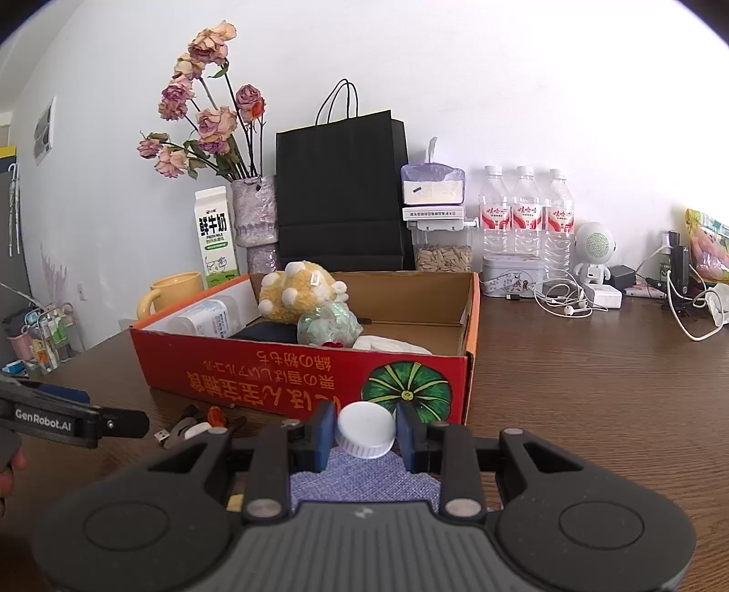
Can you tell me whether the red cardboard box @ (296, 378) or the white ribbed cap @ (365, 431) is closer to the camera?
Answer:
The white ribbed cap, it seems.
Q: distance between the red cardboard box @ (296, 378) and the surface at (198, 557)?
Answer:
19.6 centimeters or so.
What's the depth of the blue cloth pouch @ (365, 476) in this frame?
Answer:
Around 18.3 centimeters.
